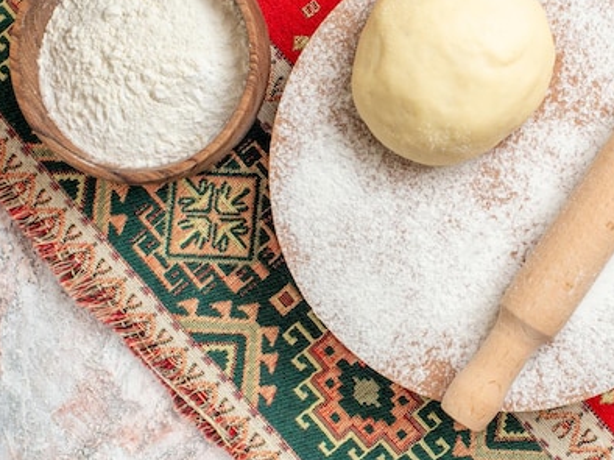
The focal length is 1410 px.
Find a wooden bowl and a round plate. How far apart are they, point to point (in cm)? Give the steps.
Wooden bowl: at (50, 2), depth ≈ 54.8 cm
Round plate: at (499, 201), depth ≈ 54.6 cm
Difference across the image ≈ 19.0 cm
Depth difference = 54.8 − 54.6 = 0.2 cm
Distance = √(difference across the image² + depth difference²) = √(19.0² + 0.2²) = 19.0 cm
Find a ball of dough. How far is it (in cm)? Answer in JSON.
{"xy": [452, 61], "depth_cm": 50.4}
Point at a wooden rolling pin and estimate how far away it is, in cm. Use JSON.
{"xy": [599, 215], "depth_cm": 51.9}
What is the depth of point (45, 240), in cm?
58.1
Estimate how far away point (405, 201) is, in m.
0.546
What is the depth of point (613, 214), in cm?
51.9
